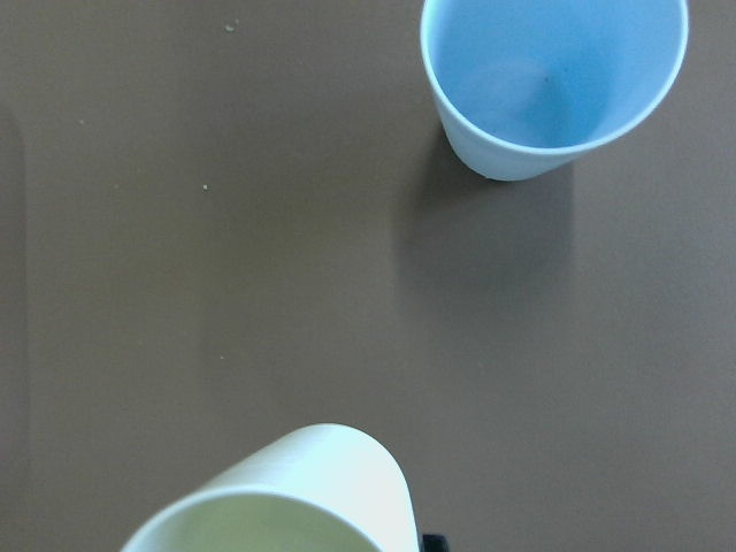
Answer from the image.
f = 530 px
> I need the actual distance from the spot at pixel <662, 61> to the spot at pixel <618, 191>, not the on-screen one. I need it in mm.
82 millimeters
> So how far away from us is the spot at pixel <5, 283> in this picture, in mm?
265 millimeters
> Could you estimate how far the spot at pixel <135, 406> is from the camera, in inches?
10.0 inches
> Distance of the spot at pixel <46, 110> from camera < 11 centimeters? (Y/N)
N
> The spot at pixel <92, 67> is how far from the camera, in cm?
26.5 centimeters
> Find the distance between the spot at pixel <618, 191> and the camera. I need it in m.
0.233 meters
